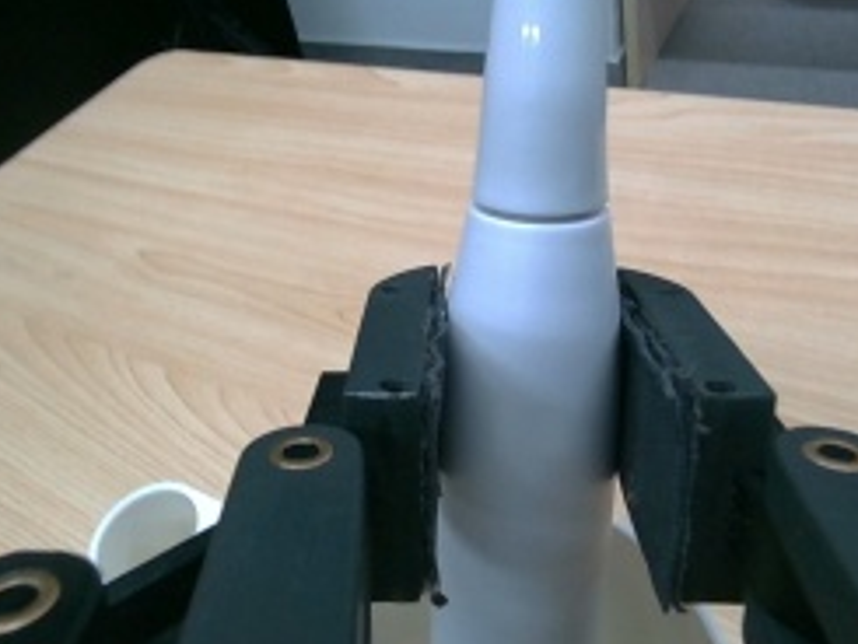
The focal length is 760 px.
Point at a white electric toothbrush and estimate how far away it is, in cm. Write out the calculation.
Pixel: (530, 295)
Opposite edges: (453, 280), (614, 287)
Span in pixels = √((614 − 453)² + (287 − 280)²) = 161 px
Actual span ≈ 1.9 cm
Depth = focal length × actual span ÷ span in pixels = 760 × 1.9 ÷ 161 = 9.0 cm
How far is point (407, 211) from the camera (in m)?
0.358
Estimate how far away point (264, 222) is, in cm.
37.2
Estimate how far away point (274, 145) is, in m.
0.424
